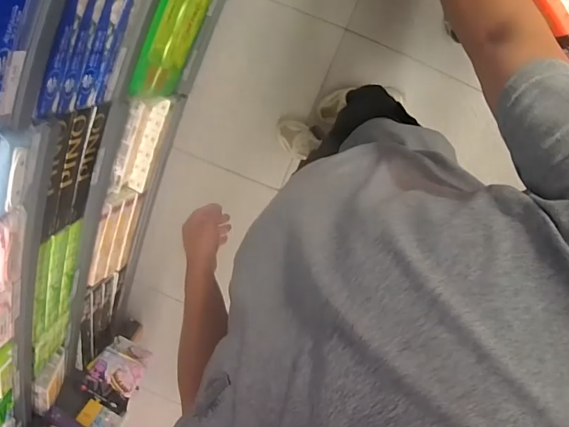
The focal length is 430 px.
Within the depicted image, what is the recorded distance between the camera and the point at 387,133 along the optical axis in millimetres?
570

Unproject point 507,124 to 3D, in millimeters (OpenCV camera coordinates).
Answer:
(152, -58, 261)

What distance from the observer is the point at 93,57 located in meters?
0.758

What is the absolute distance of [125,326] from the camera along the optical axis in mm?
1628

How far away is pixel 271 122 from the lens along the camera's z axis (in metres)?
1.395

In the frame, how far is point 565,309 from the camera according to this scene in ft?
0.524

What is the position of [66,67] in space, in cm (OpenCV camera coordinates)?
(-40.1, -25.5, 67.7)

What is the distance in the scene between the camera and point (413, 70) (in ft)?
4.131

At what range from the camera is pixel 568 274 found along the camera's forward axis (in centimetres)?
16.2

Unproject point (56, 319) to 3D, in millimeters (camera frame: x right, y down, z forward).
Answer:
(-655, 319, 1092)

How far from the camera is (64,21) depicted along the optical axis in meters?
0.601

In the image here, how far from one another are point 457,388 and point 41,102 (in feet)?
2.386

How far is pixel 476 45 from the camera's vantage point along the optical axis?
32.4 centimetres
